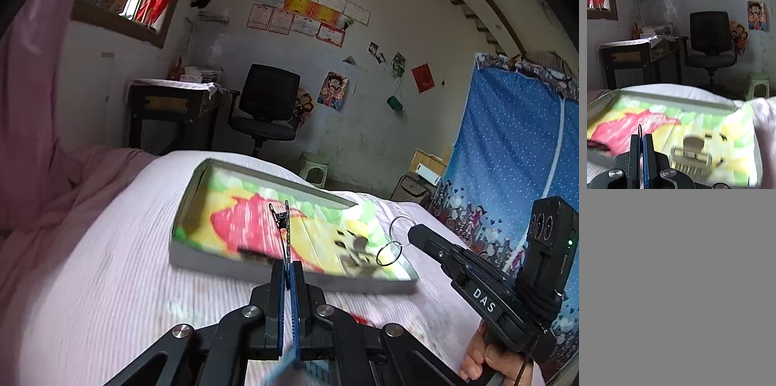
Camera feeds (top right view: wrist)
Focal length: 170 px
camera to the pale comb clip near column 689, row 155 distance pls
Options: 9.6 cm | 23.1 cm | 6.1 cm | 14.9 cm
23.1 cm
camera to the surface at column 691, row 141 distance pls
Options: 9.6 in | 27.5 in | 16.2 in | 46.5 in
9.6 in
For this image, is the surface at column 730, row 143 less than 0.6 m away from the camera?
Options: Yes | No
Yes
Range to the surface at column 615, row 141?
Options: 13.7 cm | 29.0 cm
29.0 cm
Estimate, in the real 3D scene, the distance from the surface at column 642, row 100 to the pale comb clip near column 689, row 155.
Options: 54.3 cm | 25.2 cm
25.2 cm
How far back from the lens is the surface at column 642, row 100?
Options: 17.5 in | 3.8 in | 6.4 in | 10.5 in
17.5 in
